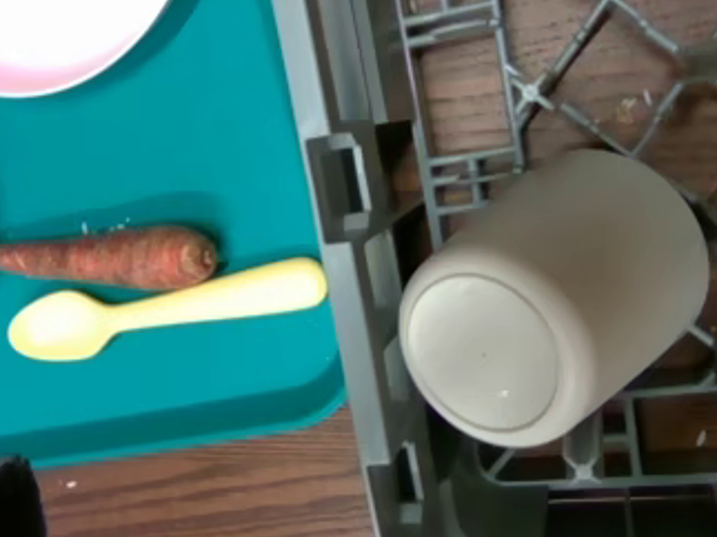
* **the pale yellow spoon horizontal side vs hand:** left
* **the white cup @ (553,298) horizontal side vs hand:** right
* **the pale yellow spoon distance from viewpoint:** 0.331 meters
